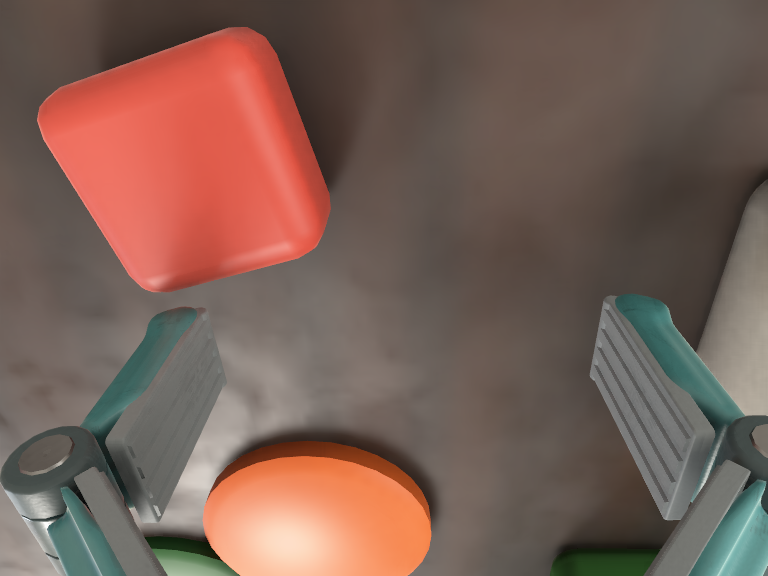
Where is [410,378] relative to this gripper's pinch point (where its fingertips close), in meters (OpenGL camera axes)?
(0.004, -0.017, -0.039)

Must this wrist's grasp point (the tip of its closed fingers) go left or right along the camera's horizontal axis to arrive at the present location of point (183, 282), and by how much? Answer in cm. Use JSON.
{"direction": "left", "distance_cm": 5.2}

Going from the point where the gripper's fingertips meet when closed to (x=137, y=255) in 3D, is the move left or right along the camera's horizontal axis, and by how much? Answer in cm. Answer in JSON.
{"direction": "left", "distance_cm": 6.1}

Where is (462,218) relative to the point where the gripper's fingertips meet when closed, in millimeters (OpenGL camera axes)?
(17, 32, -9)

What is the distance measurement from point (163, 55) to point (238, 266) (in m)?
0.045

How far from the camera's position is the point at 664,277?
0.152 m

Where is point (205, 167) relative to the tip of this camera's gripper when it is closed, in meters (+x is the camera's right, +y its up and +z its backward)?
(-0.042, 0.038, 0.027)

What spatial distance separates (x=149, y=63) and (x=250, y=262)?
0.044m

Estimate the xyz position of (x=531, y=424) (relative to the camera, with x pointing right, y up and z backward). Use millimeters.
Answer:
(51, -48, -184)

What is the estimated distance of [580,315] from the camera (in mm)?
160

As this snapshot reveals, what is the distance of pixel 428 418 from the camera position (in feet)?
0.604

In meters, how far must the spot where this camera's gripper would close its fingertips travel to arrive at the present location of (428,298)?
0.026

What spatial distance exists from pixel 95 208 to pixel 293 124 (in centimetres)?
4.7

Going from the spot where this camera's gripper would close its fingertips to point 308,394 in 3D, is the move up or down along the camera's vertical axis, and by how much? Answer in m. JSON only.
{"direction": "down", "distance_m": 0.023}

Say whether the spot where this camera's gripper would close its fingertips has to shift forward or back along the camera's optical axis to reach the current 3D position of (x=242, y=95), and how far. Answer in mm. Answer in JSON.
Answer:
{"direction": "back", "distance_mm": 34}

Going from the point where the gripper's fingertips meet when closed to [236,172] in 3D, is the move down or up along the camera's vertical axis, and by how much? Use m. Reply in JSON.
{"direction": "up", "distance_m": 0.037}

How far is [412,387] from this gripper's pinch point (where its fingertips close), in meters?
0.046

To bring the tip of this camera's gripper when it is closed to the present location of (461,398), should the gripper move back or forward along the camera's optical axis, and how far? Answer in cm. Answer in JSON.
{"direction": "forward", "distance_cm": 4.3}

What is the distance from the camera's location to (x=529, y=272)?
15.3 cm

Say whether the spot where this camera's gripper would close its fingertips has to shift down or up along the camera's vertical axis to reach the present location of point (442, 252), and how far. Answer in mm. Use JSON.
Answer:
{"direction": "up", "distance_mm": 23}
